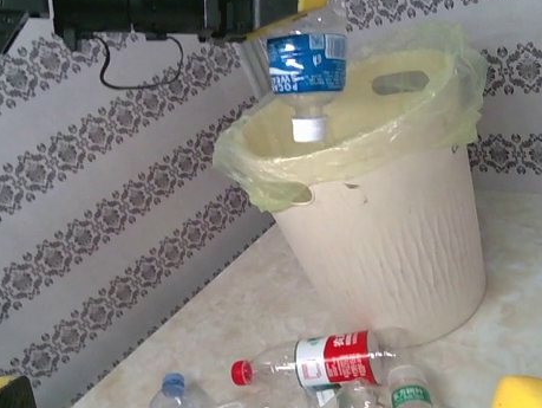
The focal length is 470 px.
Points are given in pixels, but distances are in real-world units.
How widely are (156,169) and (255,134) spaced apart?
1.078 ft

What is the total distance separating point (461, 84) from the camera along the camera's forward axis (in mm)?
458

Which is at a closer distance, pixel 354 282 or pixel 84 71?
pixel 354 282

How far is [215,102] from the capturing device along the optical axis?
94.1 centimetres

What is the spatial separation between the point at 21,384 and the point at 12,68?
0.749 m

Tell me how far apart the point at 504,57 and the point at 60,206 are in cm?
71.3

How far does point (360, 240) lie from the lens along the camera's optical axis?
48.8 centimetres

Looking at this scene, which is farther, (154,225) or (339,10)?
(154,225)

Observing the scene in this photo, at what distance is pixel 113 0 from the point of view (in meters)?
0.340

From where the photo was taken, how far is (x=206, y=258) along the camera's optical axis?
0.965 meters

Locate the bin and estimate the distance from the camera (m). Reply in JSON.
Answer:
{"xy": [390, 254], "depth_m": 0.495}

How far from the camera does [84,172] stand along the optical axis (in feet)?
2.590

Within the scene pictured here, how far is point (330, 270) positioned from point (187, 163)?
1.548 ft

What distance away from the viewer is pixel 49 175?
754 millimetres

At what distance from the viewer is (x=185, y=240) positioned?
0.930 metres

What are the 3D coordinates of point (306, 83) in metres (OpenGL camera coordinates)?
(0.029, 0.098, -0.386)

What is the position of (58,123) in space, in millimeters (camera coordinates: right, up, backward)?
(-348, 131, -756)

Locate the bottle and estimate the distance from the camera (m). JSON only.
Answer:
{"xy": [305, 53], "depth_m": 0.380}
